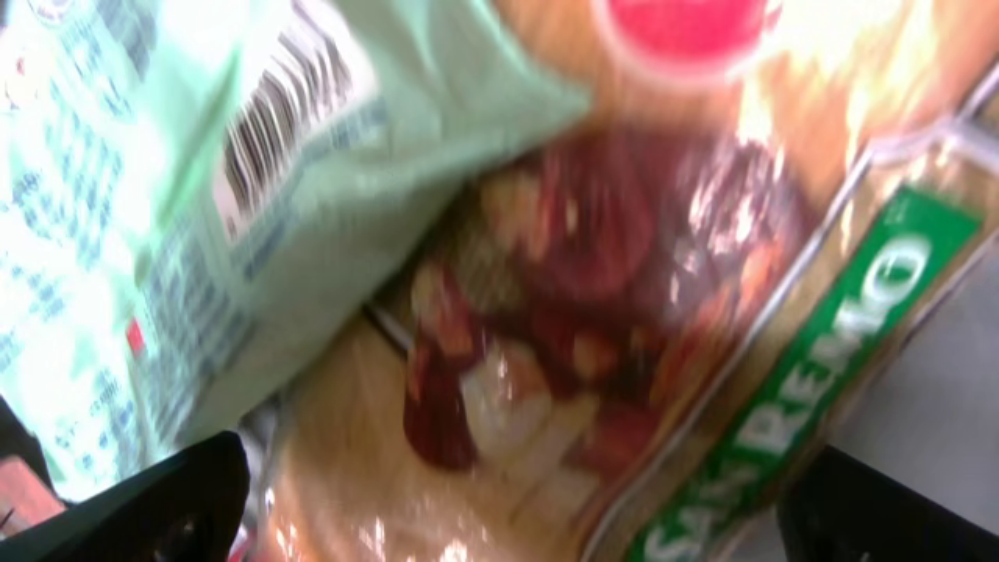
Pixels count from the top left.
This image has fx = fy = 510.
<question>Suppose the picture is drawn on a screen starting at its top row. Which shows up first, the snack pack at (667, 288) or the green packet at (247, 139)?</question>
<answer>The green packet</answer>
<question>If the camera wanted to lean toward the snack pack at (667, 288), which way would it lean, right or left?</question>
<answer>Right</answer>
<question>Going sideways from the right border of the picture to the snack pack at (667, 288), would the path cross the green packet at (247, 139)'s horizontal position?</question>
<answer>No</answer>
